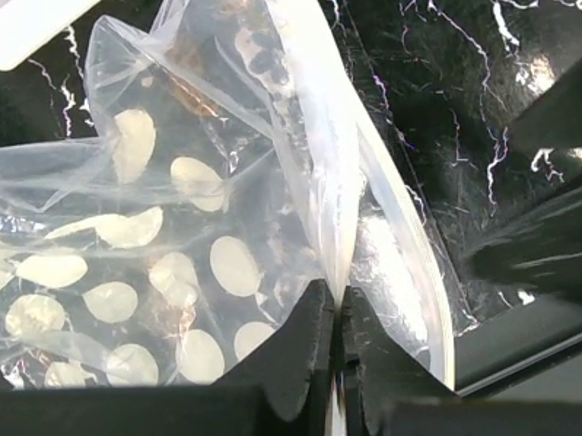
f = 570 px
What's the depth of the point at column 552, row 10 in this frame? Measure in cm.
30.4

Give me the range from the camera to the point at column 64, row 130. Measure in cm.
30.9

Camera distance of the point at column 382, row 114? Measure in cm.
30.8

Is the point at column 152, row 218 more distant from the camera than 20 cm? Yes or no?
yes

